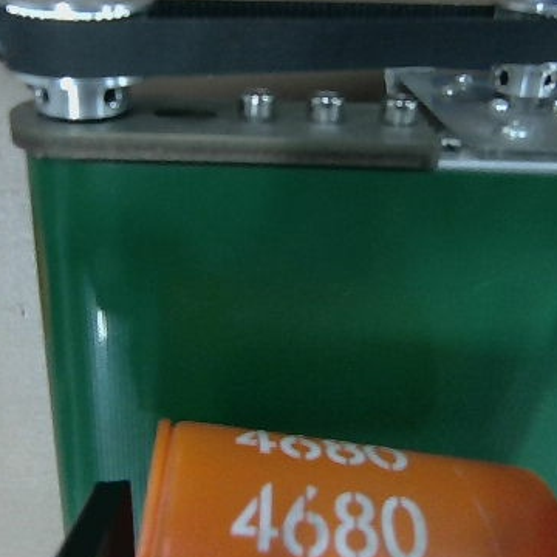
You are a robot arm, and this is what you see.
the orange cylinder at (351,529) from gripper fingertips ... 33 millimetres
